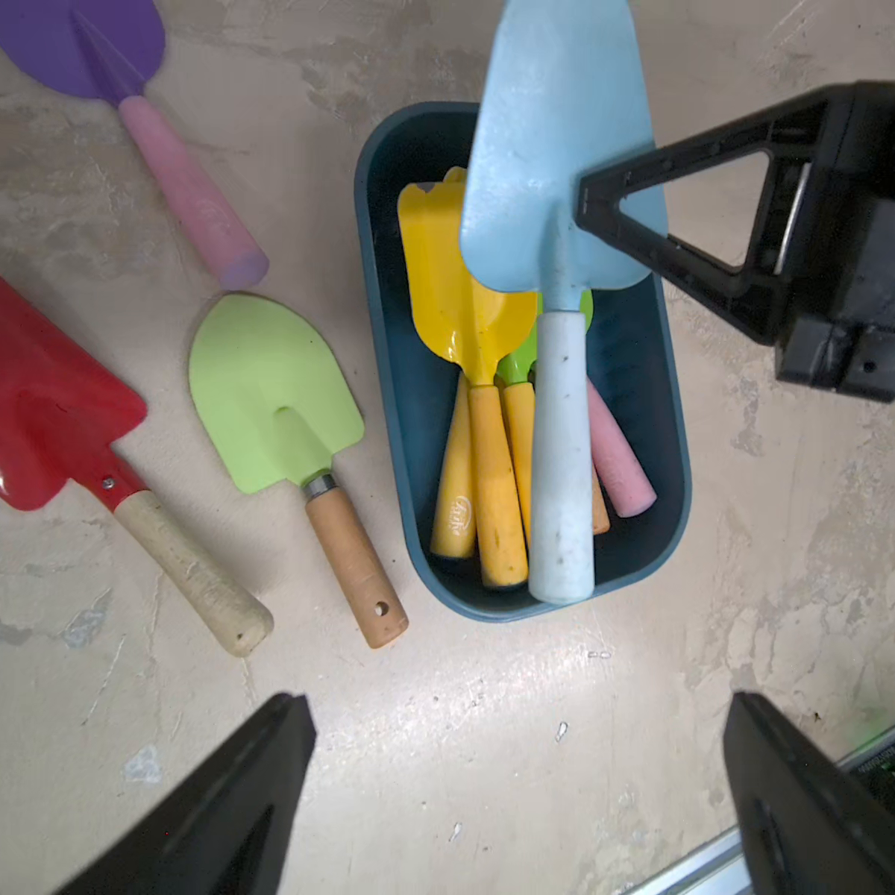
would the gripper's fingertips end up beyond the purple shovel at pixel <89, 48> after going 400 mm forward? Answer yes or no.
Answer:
yes
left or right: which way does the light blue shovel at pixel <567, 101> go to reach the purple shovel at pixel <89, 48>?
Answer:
left
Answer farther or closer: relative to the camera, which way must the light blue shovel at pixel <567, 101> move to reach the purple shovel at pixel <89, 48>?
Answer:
farther
